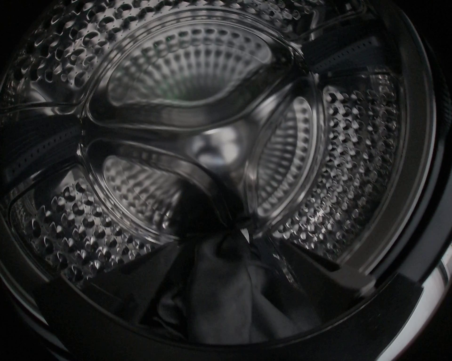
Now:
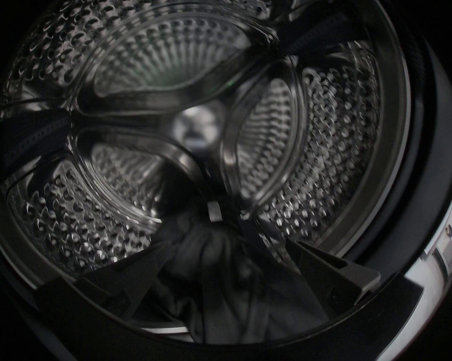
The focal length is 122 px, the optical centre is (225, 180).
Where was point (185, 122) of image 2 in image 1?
[206, 141]
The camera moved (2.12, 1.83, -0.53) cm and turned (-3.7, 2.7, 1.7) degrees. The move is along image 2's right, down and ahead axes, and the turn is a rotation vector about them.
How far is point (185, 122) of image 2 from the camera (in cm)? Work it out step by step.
Match in image 1: (206, 141)
Lens distortion: too large to triangulate
Depth: about 17.0 cm
